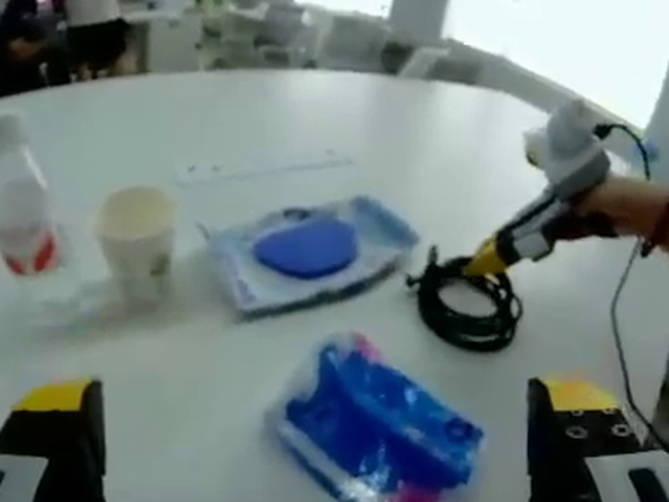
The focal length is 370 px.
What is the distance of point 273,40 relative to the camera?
8.428 ft

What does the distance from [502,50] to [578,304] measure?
2.421 m

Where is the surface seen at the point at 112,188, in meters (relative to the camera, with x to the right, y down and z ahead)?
(-0.272, -0.074, 0.387)

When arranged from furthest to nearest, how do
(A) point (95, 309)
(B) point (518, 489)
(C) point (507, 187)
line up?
(C) point (507, 187) > (A) point (95, 309) > (B) point (518, 489)

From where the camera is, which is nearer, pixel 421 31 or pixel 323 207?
pixel 323 207

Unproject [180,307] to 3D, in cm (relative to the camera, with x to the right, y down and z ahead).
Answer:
(-12.7, 4.9, 28.3)

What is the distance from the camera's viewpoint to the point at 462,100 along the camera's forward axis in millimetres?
1223

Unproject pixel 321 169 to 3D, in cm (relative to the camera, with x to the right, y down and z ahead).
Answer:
(-1.8, -11.8, 52.7)

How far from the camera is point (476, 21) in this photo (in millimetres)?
2173

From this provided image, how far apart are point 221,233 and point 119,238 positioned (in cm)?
13.6

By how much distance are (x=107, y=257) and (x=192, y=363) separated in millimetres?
101

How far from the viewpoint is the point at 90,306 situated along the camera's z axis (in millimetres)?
257

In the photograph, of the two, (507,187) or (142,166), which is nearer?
(142,166)

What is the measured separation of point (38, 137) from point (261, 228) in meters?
0.468

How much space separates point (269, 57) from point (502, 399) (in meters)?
2.669

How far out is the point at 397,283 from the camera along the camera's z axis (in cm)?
36.5

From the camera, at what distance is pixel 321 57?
2260 mm

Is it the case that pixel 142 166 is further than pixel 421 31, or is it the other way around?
pixel 421 31

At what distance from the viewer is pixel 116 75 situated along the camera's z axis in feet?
6.762

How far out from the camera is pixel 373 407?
21.3 centimetres

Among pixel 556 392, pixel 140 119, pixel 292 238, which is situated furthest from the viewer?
pixel 140 119

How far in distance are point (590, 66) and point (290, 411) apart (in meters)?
2.464

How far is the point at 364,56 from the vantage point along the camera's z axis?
7.686 feet
